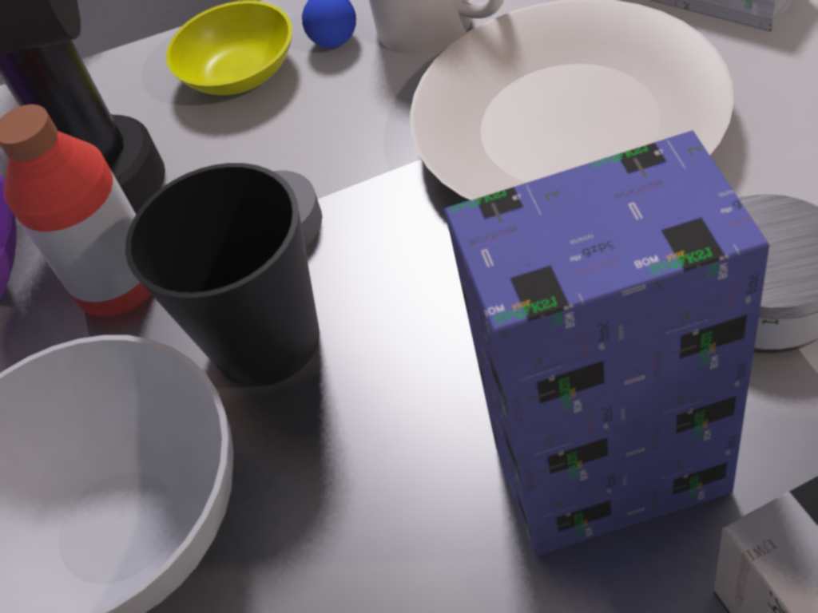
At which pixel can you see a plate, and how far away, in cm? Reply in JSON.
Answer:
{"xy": [565, 92], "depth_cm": 68.5}

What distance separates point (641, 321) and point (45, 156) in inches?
13.65

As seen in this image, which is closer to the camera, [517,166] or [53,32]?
[53,32]

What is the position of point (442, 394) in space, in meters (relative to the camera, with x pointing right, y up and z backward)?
(0.018, -0.048, -0.563)

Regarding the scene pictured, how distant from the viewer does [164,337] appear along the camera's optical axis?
2.043ft

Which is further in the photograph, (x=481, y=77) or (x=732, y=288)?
(x=481, y=77)

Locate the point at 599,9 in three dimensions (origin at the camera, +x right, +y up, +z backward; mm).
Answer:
(129, 201, -703)

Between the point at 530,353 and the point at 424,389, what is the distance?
20.3 cm

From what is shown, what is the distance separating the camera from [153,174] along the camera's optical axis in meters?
0.691

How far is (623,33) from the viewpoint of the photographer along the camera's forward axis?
2.280ft

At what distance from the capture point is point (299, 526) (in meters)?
0.530

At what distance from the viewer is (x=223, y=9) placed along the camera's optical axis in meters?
0.775

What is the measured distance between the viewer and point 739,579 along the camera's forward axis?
0.429 m

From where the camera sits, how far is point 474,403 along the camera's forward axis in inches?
21.90

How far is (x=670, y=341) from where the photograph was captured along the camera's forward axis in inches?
15.21

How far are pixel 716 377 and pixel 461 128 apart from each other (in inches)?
12.24

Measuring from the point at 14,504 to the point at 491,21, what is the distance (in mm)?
431

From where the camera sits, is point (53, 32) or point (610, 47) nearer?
point (53, 32)

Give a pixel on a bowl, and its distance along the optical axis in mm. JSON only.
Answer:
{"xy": [230, 47], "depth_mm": 781}
